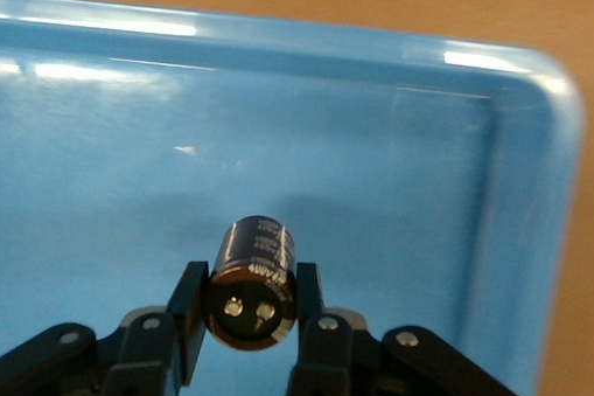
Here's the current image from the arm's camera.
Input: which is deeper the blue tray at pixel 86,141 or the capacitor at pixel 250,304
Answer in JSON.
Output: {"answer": "blue tray"}
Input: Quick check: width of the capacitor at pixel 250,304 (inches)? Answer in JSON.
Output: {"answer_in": 1.1}
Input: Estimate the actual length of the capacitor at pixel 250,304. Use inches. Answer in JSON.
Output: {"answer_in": 1.9}
